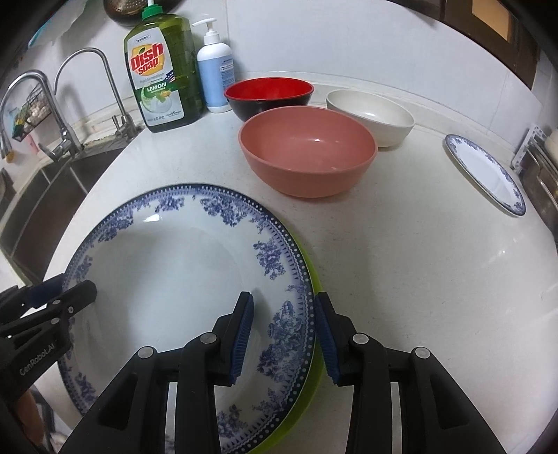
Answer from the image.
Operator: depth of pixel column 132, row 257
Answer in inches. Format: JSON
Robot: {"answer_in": 5.9}
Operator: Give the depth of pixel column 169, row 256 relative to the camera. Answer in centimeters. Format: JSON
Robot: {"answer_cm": 15.5}
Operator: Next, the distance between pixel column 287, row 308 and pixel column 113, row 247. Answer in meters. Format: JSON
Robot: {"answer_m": 0.158}
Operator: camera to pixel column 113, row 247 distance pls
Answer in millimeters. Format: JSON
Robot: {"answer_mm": 147}
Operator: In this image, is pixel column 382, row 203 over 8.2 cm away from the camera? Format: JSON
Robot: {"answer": true}
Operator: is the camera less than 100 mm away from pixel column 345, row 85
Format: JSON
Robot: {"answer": false}
